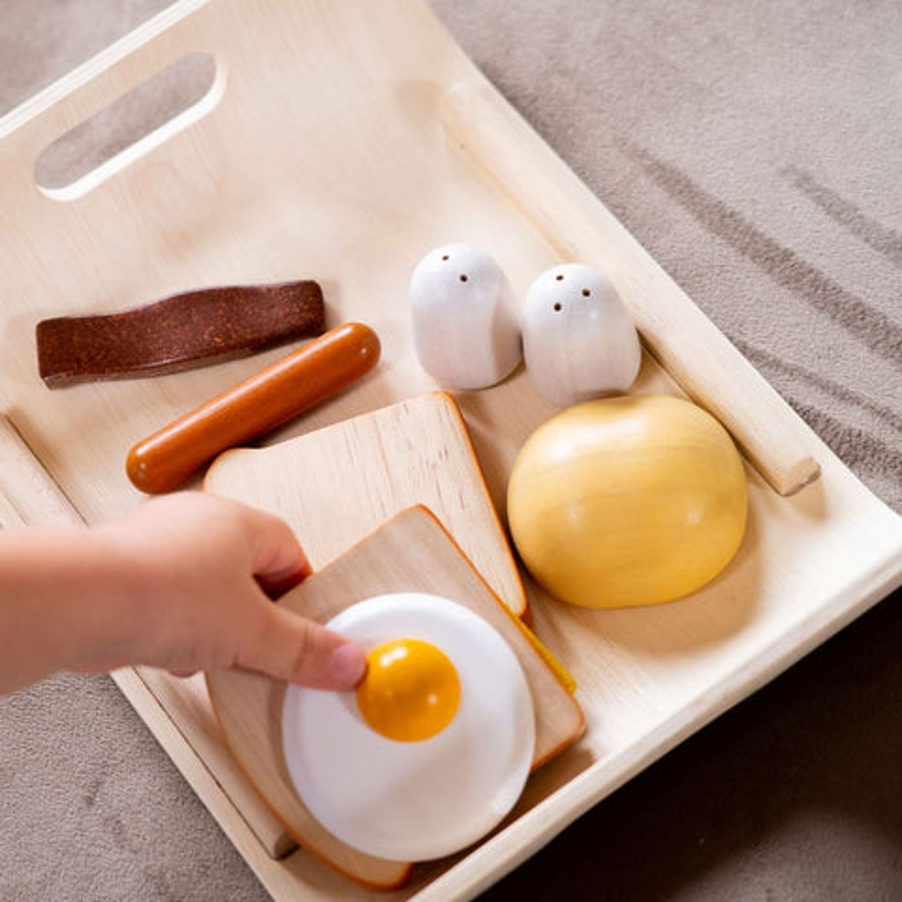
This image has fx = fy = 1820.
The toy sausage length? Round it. 8 cm
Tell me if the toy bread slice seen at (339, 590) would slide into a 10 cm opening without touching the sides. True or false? true
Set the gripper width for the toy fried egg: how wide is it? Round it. 7 cm
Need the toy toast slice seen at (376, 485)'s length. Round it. 8 cm
